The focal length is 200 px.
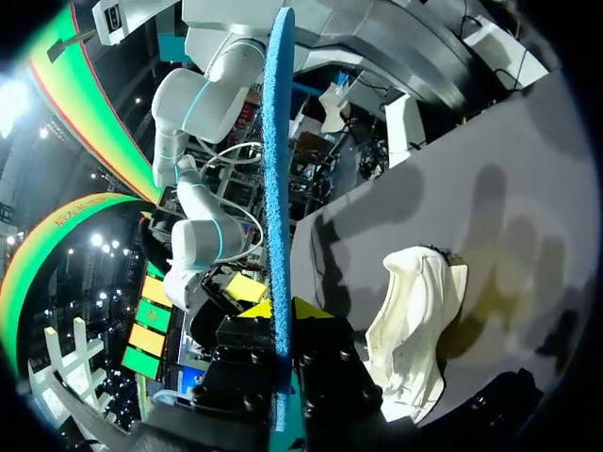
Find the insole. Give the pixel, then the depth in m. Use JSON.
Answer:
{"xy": [279, 180], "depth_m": 0.059}

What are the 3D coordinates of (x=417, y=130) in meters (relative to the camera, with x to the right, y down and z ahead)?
(0.490, -0.377, 0.617)

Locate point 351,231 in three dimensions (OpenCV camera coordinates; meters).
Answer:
(0.156, 0.016, 0.529)

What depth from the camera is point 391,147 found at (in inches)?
30.27

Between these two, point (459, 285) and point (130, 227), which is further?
point (130, 227)

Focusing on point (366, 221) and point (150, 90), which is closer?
point (366, 221)

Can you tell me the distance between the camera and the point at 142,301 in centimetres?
491.1

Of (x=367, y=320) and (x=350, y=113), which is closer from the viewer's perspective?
(x=367, y=320)

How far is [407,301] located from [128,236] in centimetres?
683.0

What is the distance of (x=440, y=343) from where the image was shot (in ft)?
0.602

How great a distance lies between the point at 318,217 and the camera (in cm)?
79.9

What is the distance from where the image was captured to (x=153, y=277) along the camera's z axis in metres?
5.291

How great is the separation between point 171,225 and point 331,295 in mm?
2127

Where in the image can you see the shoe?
(415, 319)

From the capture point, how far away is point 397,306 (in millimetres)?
231

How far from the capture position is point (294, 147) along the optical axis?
289.0 centimetres

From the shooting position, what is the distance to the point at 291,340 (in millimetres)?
71

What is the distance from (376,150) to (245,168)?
5.540 feet

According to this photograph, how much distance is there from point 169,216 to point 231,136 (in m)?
1.440
